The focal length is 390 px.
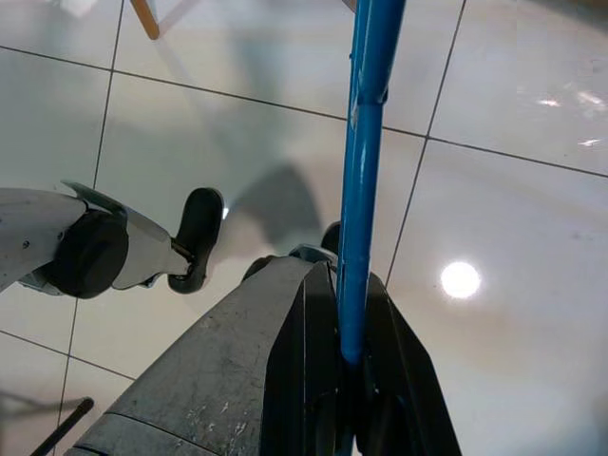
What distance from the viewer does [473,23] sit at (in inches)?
23.07

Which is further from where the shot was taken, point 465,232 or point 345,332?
point 465,232

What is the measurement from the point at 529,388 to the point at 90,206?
26.90 inches

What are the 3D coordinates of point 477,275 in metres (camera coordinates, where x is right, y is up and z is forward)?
(0.277, -0.086, 0.616)

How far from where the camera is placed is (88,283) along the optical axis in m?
0.352

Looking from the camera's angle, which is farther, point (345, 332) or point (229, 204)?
point (229, 204)

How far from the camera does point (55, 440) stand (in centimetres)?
74.6

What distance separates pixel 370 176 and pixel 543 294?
0.661 m

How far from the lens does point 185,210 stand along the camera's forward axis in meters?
0.648

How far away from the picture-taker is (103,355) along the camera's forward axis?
77.5cm

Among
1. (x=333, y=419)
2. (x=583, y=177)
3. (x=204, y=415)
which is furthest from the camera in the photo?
(x=583, y=177)

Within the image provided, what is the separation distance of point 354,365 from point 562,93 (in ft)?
2.185

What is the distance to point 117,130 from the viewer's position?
70.3 cm

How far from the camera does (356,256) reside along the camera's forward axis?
0.221ft

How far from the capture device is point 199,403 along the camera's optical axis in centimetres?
11.1

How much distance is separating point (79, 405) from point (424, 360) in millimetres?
948

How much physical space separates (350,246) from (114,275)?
1.269 feet

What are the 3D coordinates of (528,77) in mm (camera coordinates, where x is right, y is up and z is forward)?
(339, 219, 579)

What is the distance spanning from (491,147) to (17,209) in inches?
24.00

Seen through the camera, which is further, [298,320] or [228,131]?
[228,131]

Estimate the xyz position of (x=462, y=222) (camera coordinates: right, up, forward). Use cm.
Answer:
(25.3, -0.1, 61.7)

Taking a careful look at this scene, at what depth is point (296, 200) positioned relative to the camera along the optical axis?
0.653 m

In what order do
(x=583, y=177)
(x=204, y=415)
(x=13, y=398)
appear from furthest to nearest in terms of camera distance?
(x=13, y=398) > (x=583, y=177) > (x=204, y=415)
